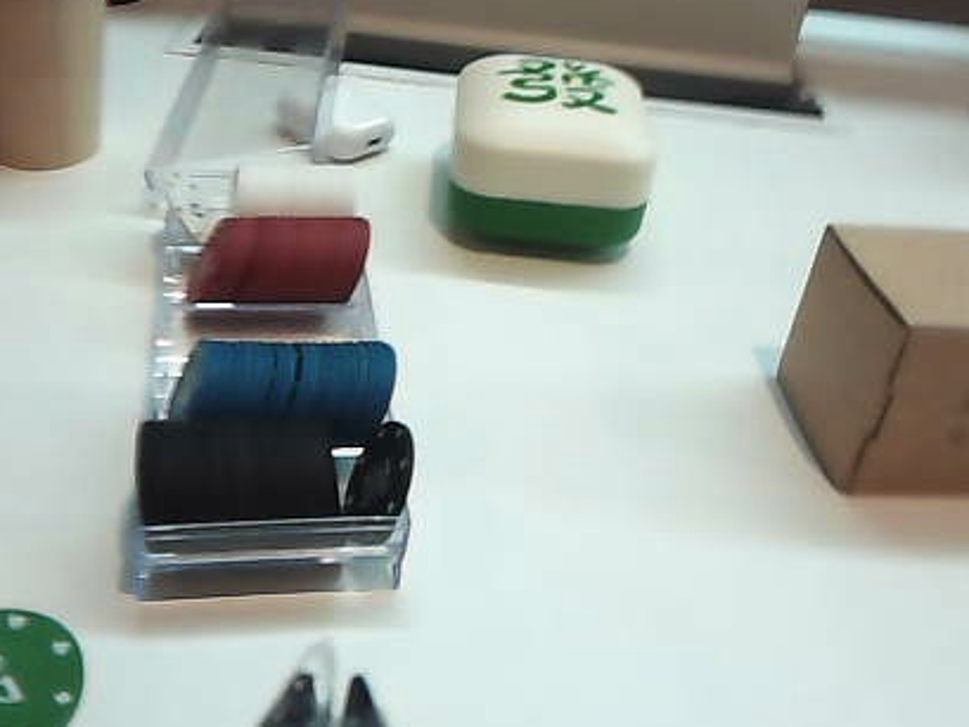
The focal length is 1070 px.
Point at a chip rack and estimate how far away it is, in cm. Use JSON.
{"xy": [271, 427], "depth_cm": 29.7}
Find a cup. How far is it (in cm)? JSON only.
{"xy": [29, 39], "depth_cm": 44.7}
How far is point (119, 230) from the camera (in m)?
0.446
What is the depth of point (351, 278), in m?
0.379
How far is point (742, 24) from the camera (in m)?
0.679
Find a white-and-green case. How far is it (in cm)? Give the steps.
Location: (548, 152)
Edges: (451, 145), (652, 165)
Size in the image = sqrt((652 - 451)^2 + (165 - 145)^2) = 202 px
Real size ≈ 8.2 cm
Distance = focal length * real size / size in the image = 1070 * 8.2 / 202 = 43.4 cm
